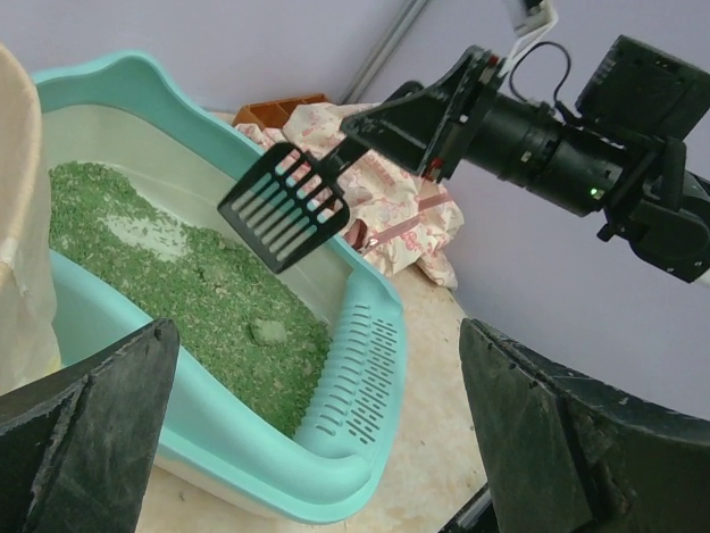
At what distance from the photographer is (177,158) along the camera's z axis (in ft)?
1.896

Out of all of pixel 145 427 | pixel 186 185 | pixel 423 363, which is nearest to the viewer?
pixel 145 427

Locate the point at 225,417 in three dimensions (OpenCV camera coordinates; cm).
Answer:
(-9.4, 10.9, 34.6)

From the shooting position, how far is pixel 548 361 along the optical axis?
0.110 m

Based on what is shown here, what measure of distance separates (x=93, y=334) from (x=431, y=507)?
0.435m

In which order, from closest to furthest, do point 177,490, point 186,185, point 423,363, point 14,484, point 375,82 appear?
point 14,484 < point 177,490 < point 186,185 < point 423,363 < point 375,82

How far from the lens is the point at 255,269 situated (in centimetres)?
62.6

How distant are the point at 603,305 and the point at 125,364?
2.778 ft

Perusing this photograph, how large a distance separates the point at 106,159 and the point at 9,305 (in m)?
0.487

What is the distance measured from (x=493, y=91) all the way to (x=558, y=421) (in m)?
0.305

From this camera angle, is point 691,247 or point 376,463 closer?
point 691,247

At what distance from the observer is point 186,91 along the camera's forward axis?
0.798 m

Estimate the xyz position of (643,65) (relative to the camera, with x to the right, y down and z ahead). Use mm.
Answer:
(182, -127, 323)

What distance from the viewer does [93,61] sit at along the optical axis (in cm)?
44.8

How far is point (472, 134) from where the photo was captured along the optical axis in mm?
363

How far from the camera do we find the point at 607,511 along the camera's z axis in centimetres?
7.6

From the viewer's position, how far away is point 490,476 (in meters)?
0.125

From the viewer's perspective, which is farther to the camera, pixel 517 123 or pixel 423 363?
pixel 423 363

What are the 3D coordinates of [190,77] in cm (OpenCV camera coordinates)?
(-26.9, -30.6, 77.6)

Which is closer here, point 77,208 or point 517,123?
point 517,123

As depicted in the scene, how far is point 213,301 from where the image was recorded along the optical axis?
1.804 ft

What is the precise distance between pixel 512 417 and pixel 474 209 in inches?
33.78

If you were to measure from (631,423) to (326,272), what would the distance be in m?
0.550
